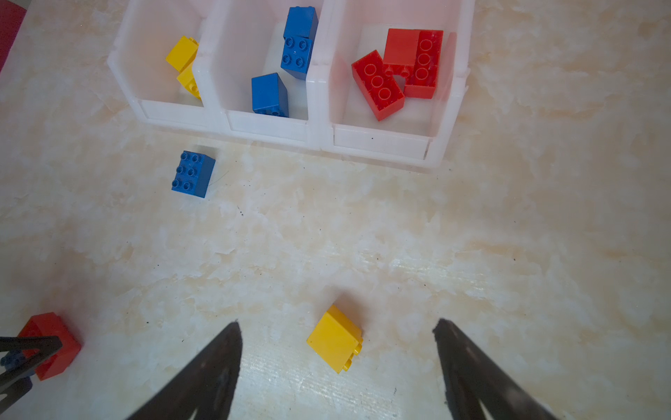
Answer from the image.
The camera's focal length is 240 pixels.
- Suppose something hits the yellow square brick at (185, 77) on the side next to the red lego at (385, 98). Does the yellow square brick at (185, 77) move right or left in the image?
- left
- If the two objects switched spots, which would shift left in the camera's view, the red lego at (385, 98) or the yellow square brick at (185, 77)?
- the red lego
